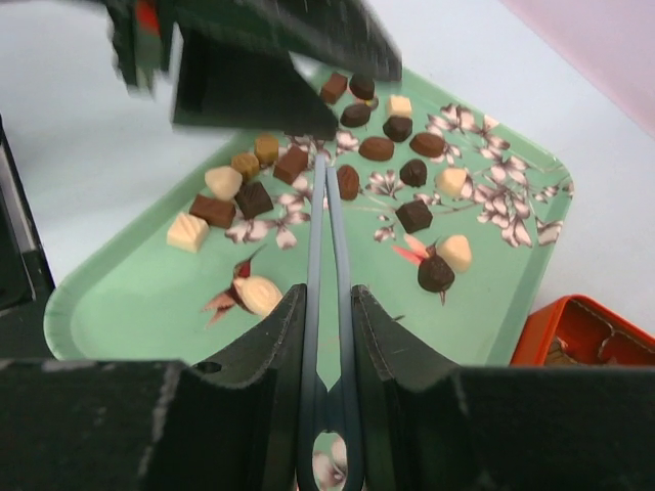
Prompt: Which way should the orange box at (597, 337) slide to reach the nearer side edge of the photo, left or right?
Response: right

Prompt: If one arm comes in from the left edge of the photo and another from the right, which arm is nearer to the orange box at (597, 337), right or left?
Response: right

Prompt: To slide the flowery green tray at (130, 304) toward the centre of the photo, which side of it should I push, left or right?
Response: left

